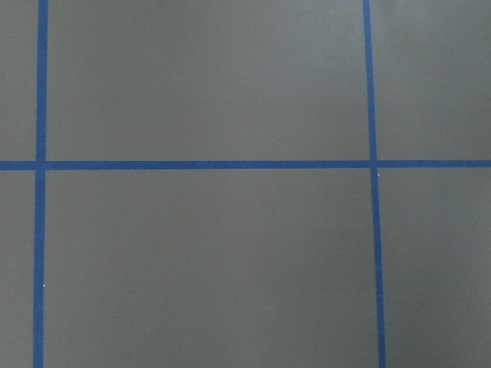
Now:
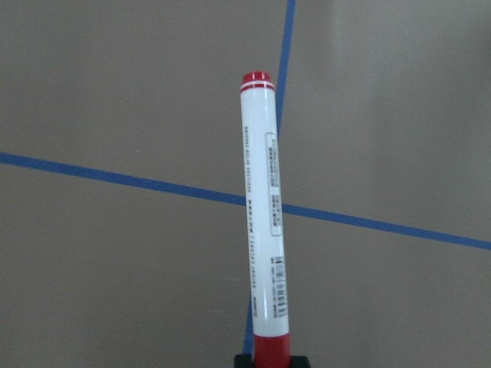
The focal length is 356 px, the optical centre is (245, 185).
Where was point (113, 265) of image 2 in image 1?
[273, 231]
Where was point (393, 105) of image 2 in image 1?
[458, 63]
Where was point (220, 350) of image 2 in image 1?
[360, 280]
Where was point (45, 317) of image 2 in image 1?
[235, 276]
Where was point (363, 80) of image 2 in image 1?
[432, 47]
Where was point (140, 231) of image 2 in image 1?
[286, 202]
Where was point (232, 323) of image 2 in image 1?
[365, 259]
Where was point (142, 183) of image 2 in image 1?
[280, 165]
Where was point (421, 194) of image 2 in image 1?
out of view
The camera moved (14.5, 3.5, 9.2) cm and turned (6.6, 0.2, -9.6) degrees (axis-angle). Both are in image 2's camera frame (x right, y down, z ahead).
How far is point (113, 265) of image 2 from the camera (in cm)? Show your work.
Same point in image 1: (273, 231)
Lens distortion: small
Without the rotation = (273, 231) rotated by (-6.6, -0.2, 9.6) degrees = (261, 277)
Parallax in x = 261 - 113 = 148 px
Pixels from centre = 261 - 245 = 16 px
Depth = (focal length × move right - pixels from centre × move ahead) / parallax = (356 × 14.5 - 16 × 9.2) / 148 = (5162 - 147.2) / 148 = 5014.8 / 148 = 33.9 cm
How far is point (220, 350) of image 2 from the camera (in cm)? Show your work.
Same point in image 1: (360, 280)
Lens distortion: small
Without the rotation = (360, 280) rotated by (-6.6, -0.2, 9.6) degrees = (342, 344)
Parallax in x = 342 - 220 = 122 px
Pixels from centre = 342 - 245 = 97 px
Depth = (focal length × move right - pixels from centre × move ahead) / parallax = (356 × 14.5 - 97 × 9.2) / 122 = (5162 - 892.4) / 122 = 4269.6 / 122 = 35.0 cm
